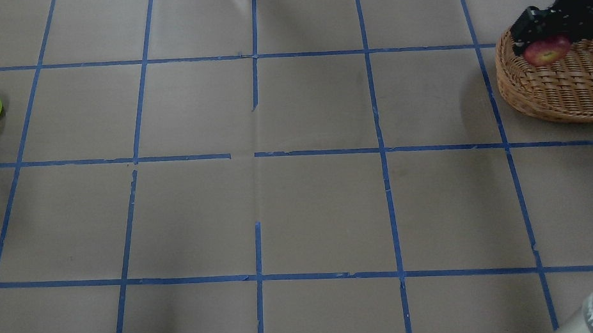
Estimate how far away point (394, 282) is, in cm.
77.1
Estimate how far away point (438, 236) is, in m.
0.798
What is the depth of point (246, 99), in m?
0.939
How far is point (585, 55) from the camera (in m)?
0.920
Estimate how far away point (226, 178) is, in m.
0.866
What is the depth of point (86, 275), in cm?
80.2
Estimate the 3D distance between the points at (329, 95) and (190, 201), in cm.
36.2
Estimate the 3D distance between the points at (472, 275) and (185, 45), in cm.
73.7
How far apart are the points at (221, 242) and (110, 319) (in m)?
0.231
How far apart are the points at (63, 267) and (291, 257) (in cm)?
41.3
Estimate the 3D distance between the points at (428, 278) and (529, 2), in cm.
68.3
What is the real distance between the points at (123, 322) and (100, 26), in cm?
66.7
